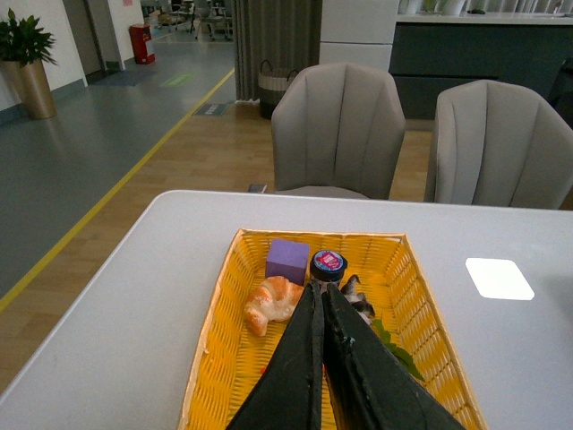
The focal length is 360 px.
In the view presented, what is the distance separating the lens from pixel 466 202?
1.13 meters

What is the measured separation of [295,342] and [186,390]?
0.32m

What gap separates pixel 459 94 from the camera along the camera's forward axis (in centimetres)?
104.8

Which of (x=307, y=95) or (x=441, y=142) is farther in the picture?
(x=307, y=95)

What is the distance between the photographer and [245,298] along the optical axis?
529mm

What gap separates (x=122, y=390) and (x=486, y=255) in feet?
2.05

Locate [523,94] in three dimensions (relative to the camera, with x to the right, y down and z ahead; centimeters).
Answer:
(70.5, -37.2, 105.0)

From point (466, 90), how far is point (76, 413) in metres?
1.18

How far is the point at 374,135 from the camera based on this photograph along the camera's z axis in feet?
3.84

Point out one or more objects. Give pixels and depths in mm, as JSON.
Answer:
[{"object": "yellow basket", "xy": [216, 359], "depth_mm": 405}]

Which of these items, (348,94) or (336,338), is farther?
(348,94)

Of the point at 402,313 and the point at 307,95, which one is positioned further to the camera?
the point at 307,95

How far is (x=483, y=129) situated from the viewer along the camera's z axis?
1.06 meters

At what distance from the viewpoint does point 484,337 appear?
495 millimetres

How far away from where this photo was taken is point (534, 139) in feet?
3.44

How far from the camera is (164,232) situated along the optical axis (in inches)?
27.81

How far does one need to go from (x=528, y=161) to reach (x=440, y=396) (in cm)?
95.9

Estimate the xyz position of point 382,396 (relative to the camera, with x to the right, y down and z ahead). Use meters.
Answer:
(0.017, 0.030, 0.061)
